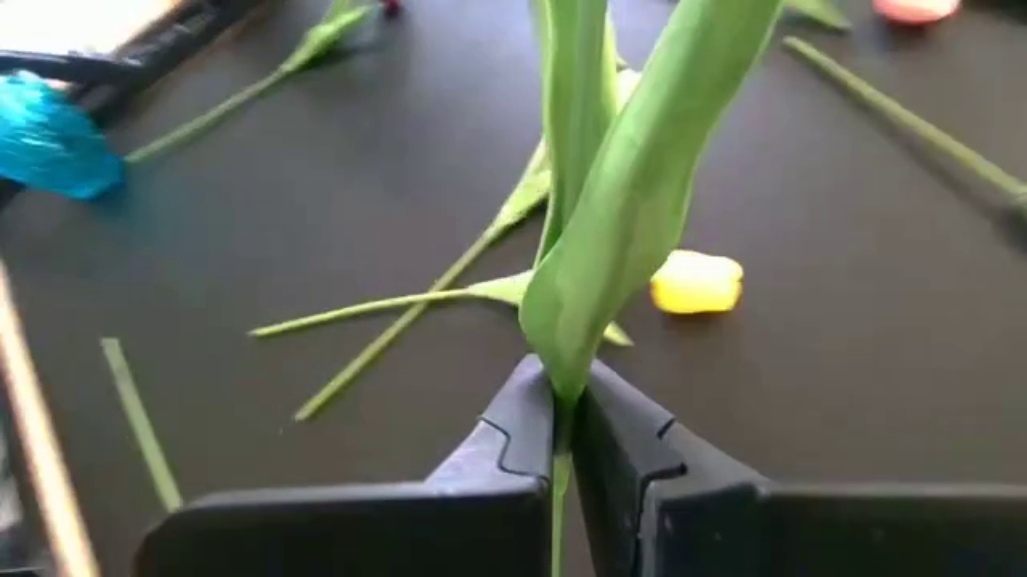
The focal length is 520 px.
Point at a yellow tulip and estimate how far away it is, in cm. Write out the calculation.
Location: (697, 281)
Opposite edges: (696, 252), (696, 311)
Apparent span = 311 − 252 = 59 px
Real span ≈ 3.5 cm
Distance = focal length × real span / apparent span = 520 × 3.5 / 59 = 30.8 cm
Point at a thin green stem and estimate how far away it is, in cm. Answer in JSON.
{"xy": [204, 121], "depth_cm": 51.3}
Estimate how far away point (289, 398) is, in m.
0.357
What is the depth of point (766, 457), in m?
0.274
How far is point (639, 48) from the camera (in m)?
0.417
